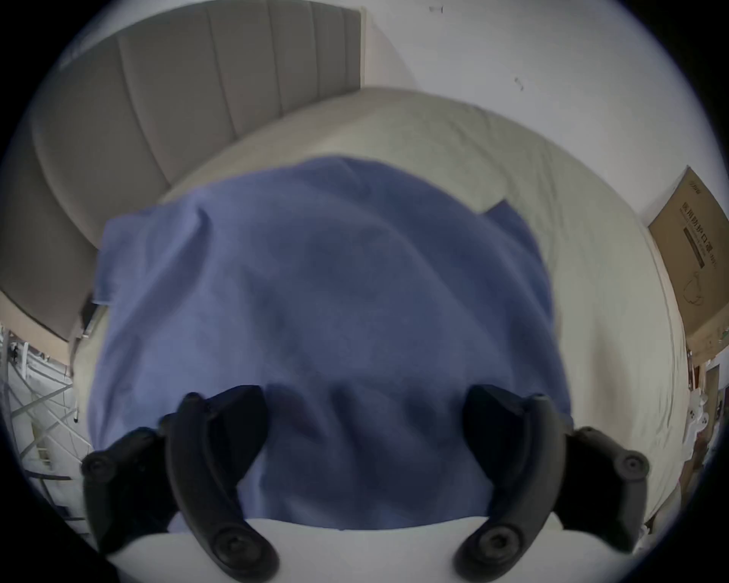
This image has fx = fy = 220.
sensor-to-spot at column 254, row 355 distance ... 129 millimeters
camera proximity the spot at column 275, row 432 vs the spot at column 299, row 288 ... The spot at column 275, row 432
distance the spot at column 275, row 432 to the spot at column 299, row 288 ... 99 millimeters
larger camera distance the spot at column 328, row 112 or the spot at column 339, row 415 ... The spot at column 328, row 112
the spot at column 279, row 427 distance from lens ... 112 millimeters
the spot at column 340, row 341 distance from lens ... 133 millimeters
